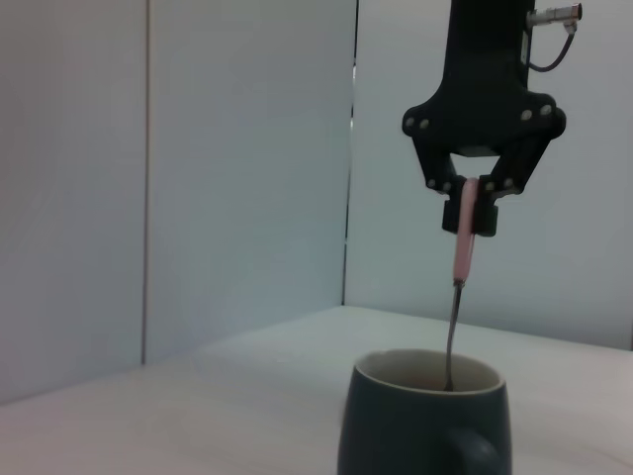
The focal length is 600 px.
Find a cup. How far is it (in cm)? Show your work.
Pixel: (424, 422)
Opposite edges: (344, 412), (507, 412)
Apparent size = 507 - 344 = 163 px
True size: about 8.3 cm
Depth = focal length * true size / apparent size = 600 * 8.3 / 163 = 30.6 cm
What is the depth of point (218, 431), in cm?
46.2
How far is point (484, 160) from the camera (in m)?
0.845
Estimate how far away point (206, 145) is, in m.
0.667
